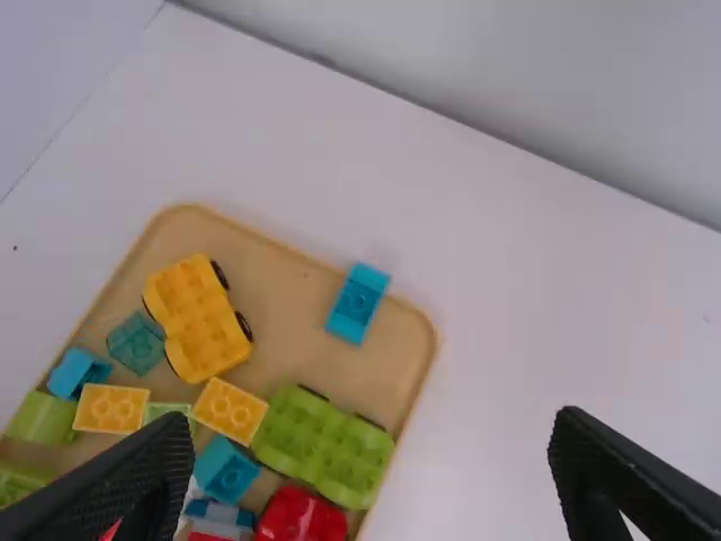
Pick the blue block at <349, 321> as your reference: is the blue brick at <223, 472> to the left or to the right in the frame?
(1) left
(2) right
(1)
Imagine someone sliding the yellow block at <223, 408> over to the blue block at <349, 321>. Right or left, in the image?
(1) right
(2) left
(1)
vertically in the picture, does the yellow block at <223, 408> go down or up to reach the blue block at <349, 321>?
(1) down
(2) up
(2)
